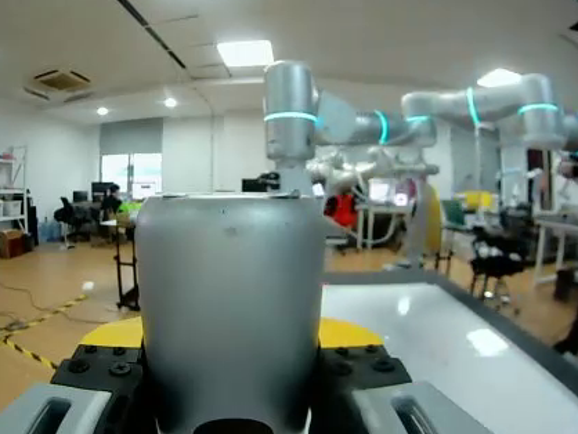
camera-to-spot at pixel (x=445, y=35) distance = 236 cm
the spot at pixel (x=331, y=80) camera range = 384 cm
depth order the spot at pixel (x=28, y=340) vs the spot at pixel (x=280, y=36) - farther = The spot at pixel (x=280, y=36)
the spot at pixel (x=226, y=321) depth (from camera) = 6 cm
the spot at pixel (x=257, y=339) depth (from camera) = 7 cm
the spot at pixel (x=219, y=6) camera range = 202 cm
